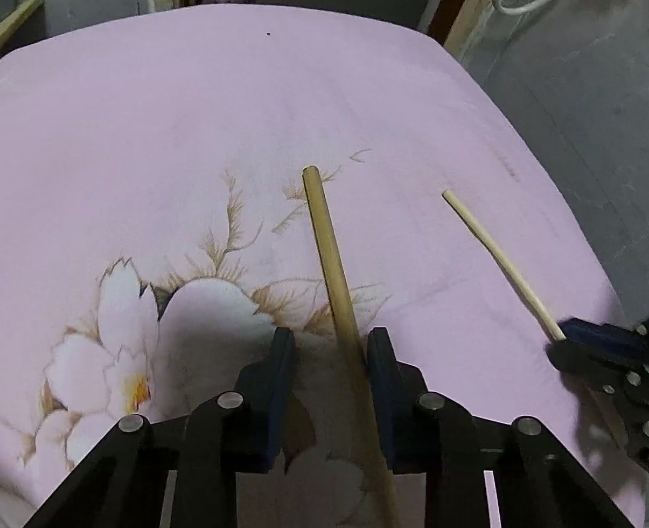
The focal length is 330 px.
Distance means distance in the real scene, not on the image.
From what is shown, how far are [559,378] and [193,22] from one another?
34.5cm

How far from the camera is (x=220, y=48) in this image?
0.18m

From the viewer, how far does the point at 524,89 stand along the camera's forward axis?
65.1 centimetres

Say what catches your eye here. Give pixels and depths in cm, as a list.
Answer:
- pink floral cloth (164, 117): 15.4 cm
- thick wooden stick (334, 283): 13.7 cm

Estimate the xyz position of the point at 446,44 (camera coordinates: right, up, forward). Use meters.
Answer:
(0.332, 0.593, 0.708)

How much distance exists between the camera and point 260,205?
5.68 inches

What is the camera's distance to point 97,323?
0.353 feet

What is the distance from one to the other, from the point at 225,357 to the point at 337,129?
133 millimetres

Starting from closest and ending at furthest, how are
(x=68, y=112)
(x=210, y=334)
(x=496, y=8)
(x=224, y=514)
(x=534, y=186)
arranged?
(x=224, y=514), (x=210, y=334), (x=68, y=112), (x=534, y=186), (x=496, y=8)

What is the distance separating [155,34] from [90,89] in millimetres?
72

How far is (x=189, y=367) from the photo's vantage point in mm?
110

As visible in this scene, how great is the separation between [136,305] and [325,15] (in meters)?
0.28

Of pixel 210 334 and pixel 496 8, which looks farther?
pixel 496 8

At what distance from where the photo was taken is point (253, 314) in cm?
12.5

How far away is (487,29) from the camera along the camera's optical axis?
0.61 m

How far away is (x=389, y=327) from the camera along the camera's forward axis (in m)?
0.13

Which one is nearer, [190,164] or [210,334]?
[210,334]

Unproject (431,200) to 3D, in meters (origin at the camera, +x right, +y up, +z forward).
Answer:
(0.057, 0.033, 0.167)
